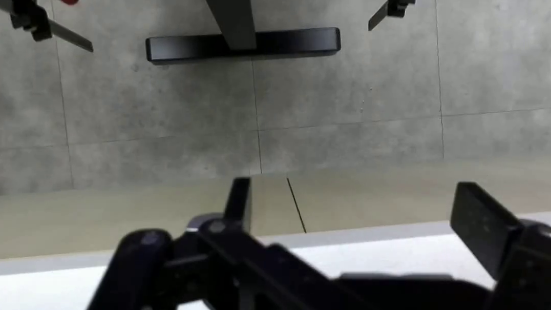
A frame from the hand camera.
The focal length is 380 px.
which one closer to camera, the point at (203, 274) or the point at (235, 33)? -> The point at (203, 274) is in front.
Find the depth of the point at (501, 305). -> About 0.08 m from the camera.
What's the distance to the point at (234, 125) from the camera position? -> 1.23 m.
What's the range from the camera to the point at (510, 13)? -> 1.22 m or so.
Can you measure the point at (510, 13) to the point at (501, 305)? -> Around 1.45 m.
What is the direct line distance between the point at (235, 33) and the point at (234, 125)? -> Straight line: 0.36 m.
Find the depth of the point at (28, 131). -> Looks like 1.22 m.
